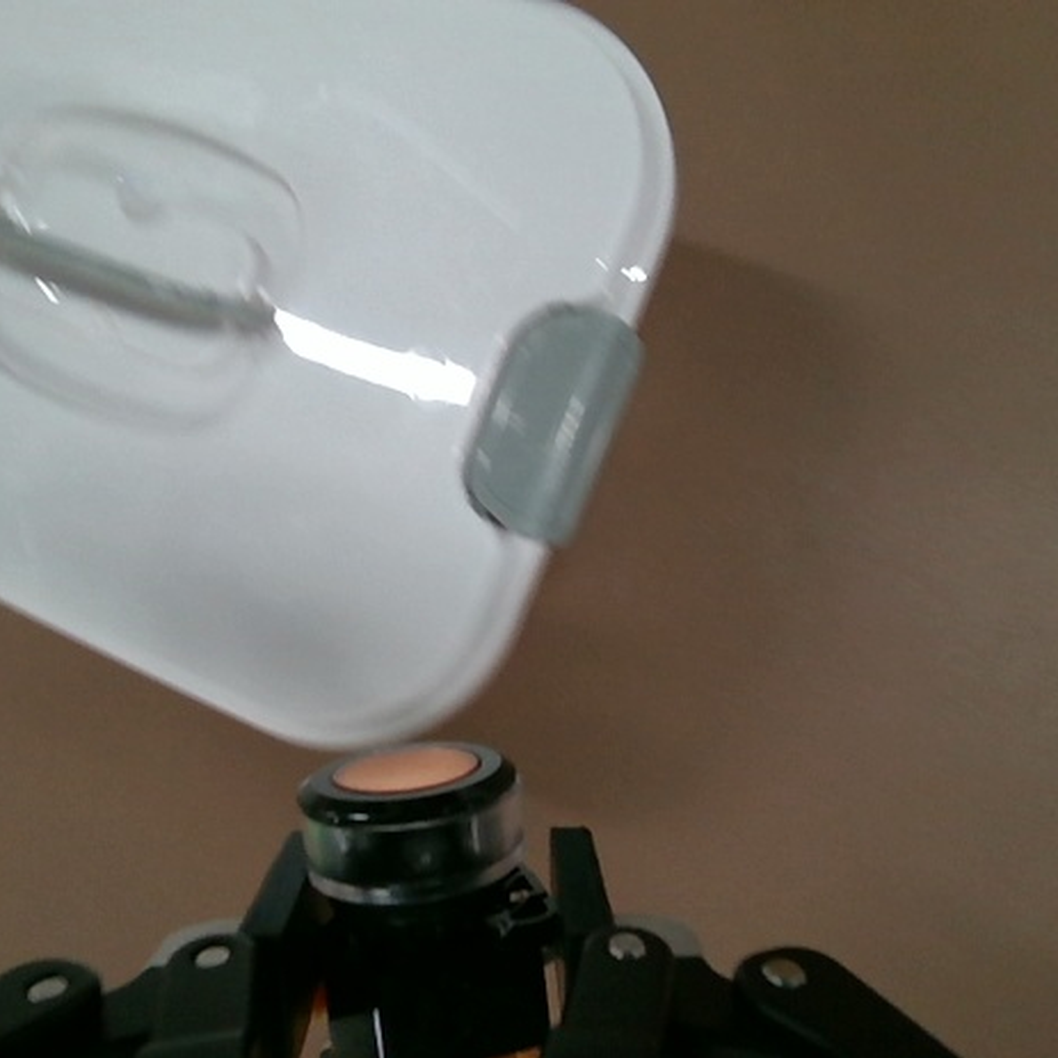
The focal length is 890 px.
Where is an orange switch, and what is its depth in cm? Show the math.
Position in the image: (419, 851)
Edge pixels: (305, 844), (521, 806)
Size in pixels = √((521 - 305)² + (844 - 806)²) = 219 px
Physical size ≈ 3.3 cm
Depth = focal length · physical size / size in pixels = 890 · 3.3 / 219 = 13.4 cm
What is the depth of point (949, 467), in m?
0.366
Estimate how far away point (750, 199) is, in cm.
39.1
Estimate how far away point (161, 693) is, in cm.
45.3
